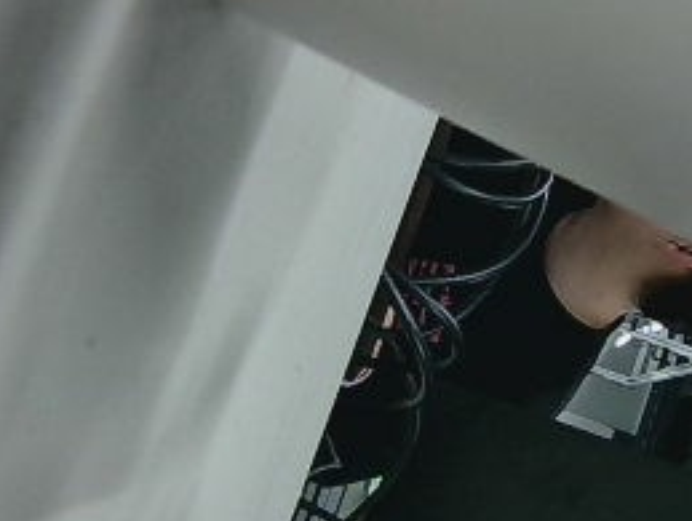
Which is further into the scene, point (297, 33) or point (687, 20)?

Point (297, 33).

Work out how far point (204, 281) is from the camera's viewpoint.

0.218 metres.

Report the depth value at point (175, 265).

0.195 metres.

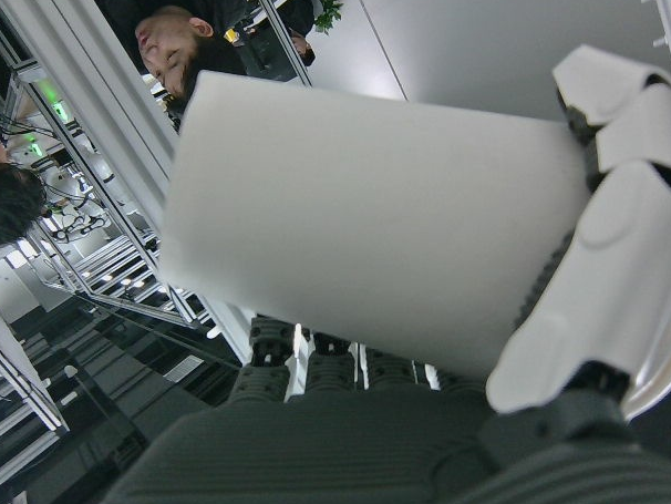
Which is further into the scene, point (431, 124) or point (606, 455)?

Point (431, 124).

Work out how far point (448, 114) is from the camera's viewpoint.

0.110 metres.

Report the depth value at point (576, 252).

0.083 metres.

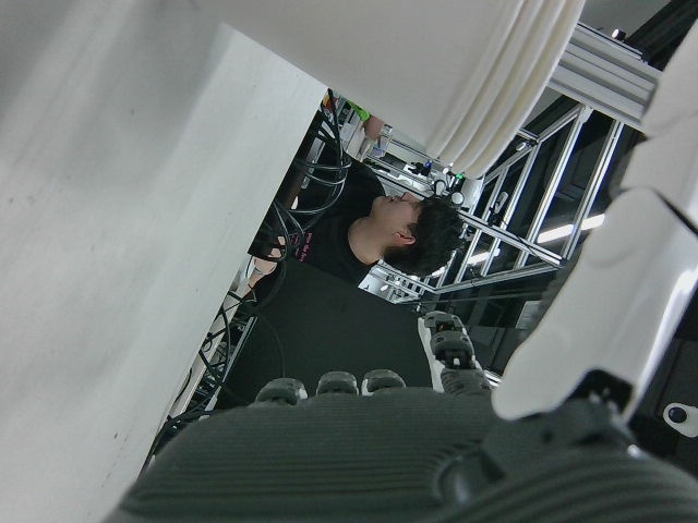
Which is further into the scene, point (533, 498) or point (19, 332)?

Point (19, 332).

Work out how far point (569, 421) is from the camera's viewpoint.

0.075 metres.

Report the depth value at point (4, 121).

0.125 metres.

